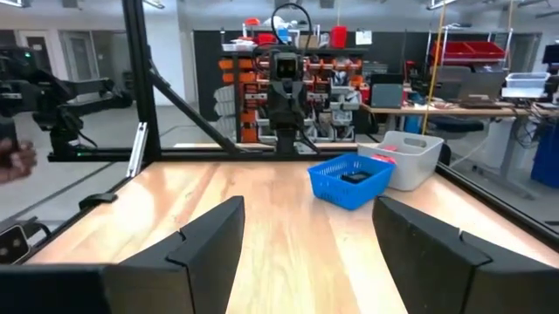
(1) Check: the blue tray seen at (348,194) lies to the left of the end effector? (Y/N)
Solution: N
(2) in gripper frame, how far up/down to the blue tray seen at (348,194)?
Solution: 17.6 cm down
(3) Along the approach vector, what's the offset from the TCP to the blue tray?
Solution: 34.1 cm
